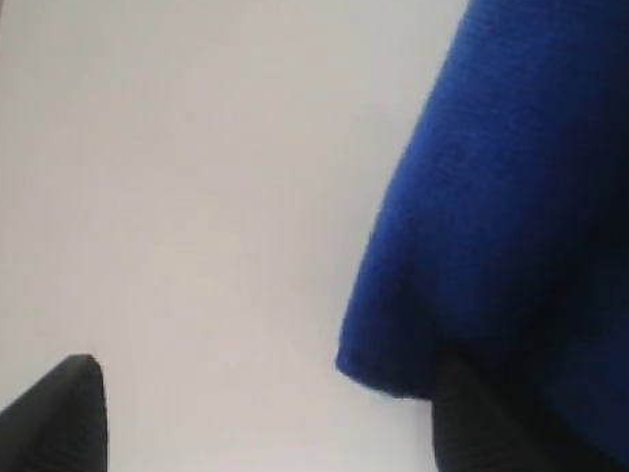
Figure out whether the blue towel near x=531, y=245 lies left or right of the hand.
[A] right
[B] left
[A]
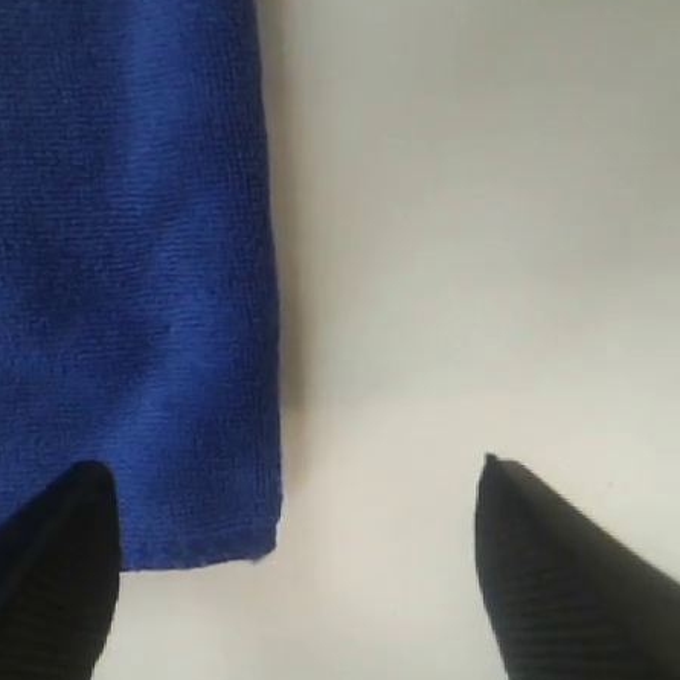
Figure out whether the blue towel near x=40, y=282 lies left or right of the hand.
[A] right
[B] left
[B]
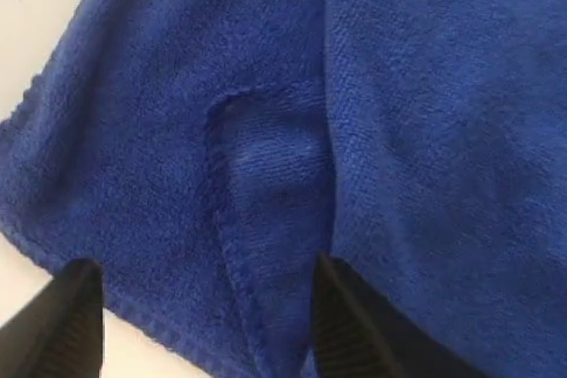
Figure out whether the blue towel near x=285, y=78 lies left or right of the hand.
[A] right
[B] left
[A]
